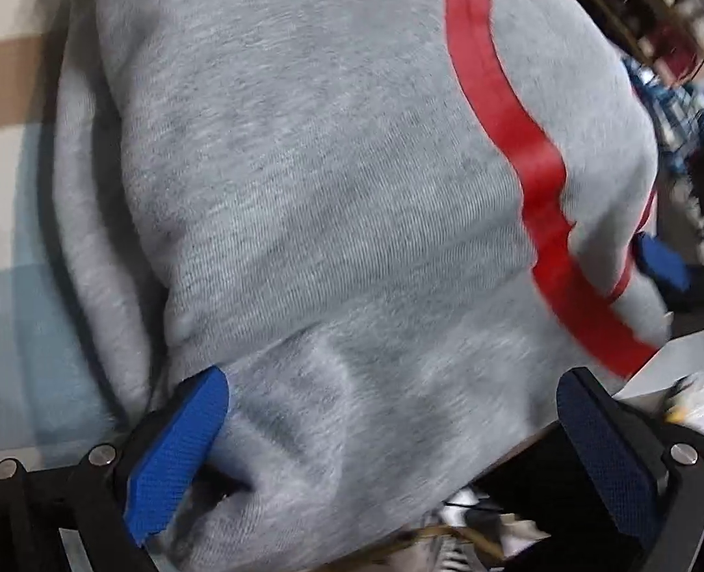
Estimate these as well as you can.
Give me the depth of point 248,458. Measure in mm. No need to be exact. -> about 91 millimetres
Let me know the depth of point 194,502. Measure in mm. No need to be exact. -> about 90 millimetres
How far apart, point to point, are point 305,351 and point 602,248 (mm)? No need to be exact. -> about 132 millimetres
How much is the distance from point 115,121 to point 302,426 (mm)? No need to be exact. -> about 100 millimetres
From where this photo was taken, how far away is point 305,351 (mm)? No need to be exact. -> about 101 millimetres
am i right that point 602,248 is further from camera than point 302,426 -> yes
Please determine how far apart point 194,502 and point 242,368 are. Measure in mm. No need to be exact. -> about 40 millimetres
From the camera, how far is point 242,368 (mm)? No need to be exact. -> about 100 millimetres
